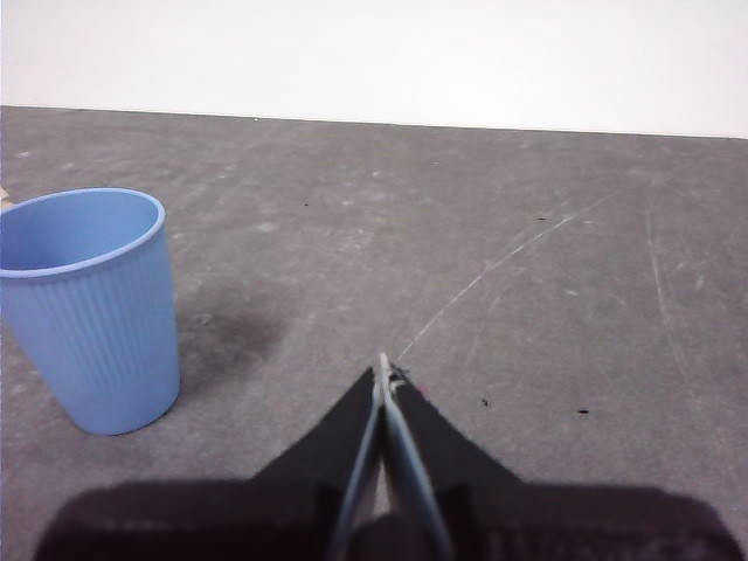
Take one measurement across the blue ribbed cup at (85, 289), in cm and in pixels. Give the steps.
Real size ≈ 12.4 cm
Endpoints: (77, 189), (98, 433)
Size in pixels = √((98 - 77)² + (433 - 189)²) = 245 px
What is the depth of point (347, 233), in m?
0.46
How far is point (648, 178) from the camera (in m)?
0.57
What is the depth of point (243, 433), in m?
0.27
